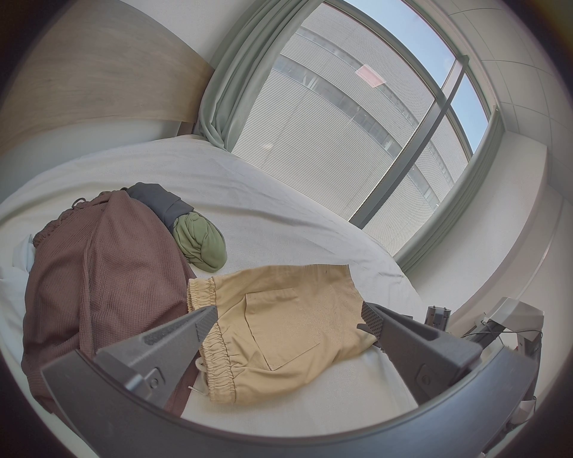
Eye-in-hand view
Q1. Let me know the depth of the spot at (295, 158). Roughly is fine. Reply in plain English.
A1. I'd estimate 1157 mm.

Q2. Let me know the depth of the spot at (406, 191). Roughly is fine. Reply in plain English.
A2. I'd estimate 1245 mm.

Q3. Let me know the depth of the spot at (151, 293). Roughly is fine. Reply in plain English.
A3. I'd estimate 146 mm.

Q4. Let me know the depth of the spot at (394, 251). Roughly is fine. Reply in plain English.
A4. I'd estimate 1594 mm.

